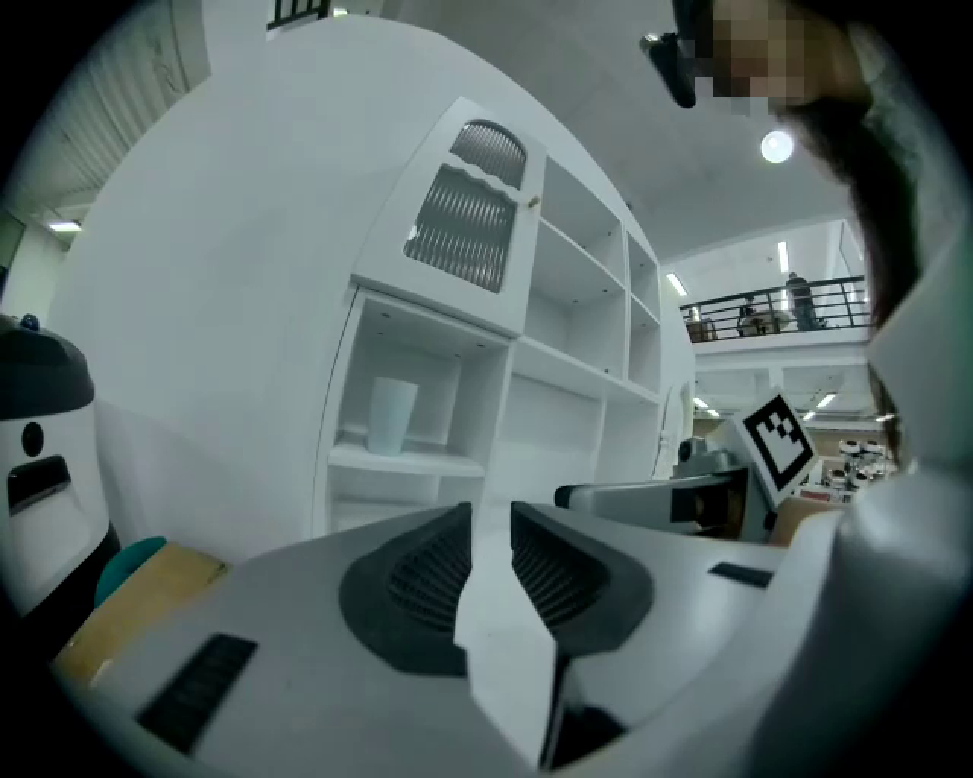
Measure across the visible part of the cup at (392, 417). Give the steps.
Real size: about 6.4 cm
Endpoints: (370, 412), (410, 422)
Apparent size = sqrt((410 - 370)^2 + (422 - 412)^2) = 41 px
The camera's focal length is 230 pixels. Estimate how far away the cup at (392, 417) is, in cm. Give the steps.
Depth = focal length * real size / apparent size = 230 * 6.4 / 41 = 35.9 cm
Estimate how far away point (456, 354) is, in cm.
54.4
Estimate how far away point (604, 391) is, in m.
0.74
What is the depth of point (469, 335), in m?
0.40
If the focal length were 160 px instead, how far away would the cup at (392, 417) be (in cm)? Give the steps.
Depth = focal length * real size / apparent size = 160 * 6.4 / 41 = 25.0 cm
